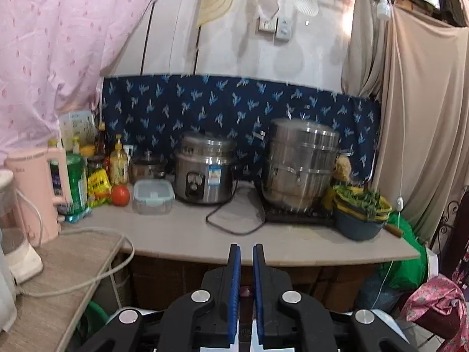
### What's the z-distance of the steel pot near (302,150) from the camera? No need to be exact.
Around 777 millimetres

### Estimate the steel pot near (302,150)'s real width, not how big it looks in the image. No need to be exact.
Around 258 millimetres

### Could you tell me how far apart the steel pot near (302,150) and the blue spotted cloth near (150,110) really are? No need to be exact.
Around 739 millimetres

